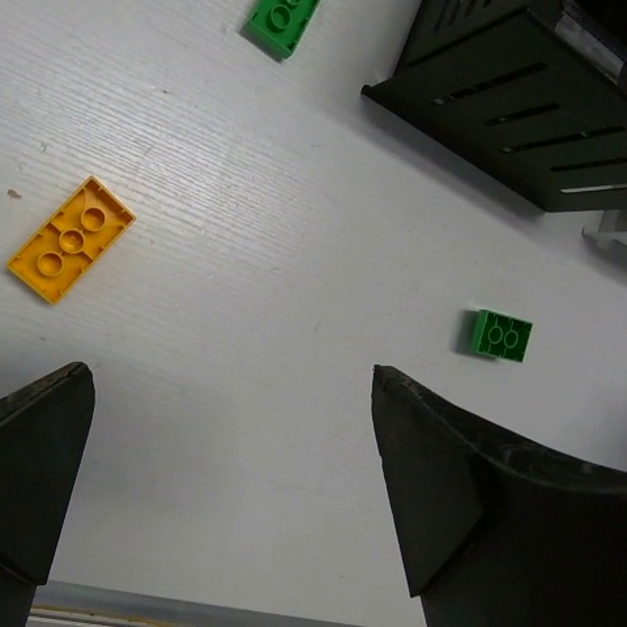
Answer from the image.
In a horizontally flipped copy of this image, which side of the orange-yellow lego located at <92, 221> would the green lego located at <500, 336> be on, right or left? Left.
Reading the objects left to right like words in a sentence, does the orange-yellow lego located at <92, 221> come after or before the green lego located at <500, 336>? Before.
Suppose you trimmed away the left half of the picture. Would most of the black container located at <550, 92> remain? Yes.
